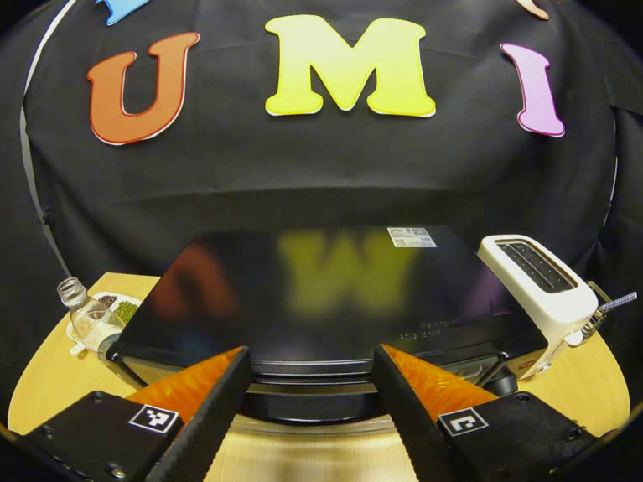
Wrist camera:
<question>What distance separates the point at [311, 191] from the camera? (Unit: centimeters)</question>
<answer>51.6 centimeters</answer>
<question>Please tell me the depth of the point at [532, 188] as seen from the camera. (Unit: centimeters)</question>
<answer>48.4 centimeters</answer>
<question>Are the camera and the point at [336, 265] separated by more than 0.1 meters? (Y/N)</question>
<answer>Y</answer>
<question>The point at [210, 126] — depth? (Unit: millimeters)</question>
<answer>451 millimeters</answer>
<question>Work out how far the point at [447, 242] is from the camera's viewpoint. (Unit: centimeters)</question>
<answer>25.4 centimeters</answer>
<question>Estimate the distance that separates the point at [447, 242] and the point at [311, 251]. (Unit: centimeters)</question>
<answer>13.9 centimeters</answer>
